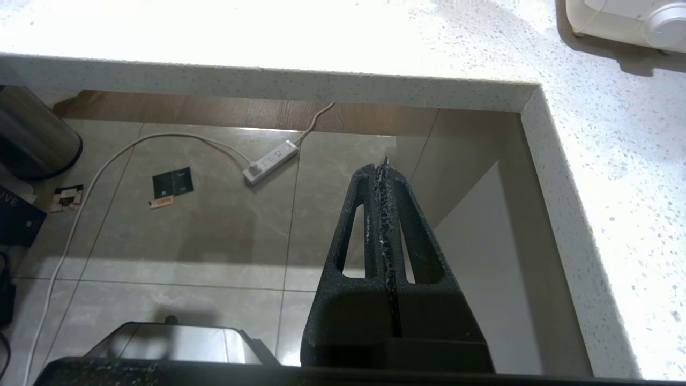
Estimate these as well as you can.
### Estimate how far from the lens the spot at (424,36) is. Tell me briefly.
About 286 mm.

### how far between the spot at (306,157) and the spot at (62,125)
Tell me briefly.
Just about 820 mm.

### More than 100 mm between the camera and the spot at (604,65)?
Yep.

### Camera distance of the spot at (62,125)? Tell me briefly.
I'd estimate 1137 mm.

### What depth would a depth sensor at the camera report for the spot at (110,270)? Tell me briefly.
The camera is 1003 mm from the spot at (110,270).

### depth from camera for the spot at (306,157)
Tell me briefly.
Approximately 1227 mm.

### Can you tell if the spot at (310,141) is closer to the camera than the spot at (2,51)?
Nope.

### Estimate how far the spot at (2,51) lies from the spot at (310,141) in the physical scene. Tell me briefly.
1015 mm

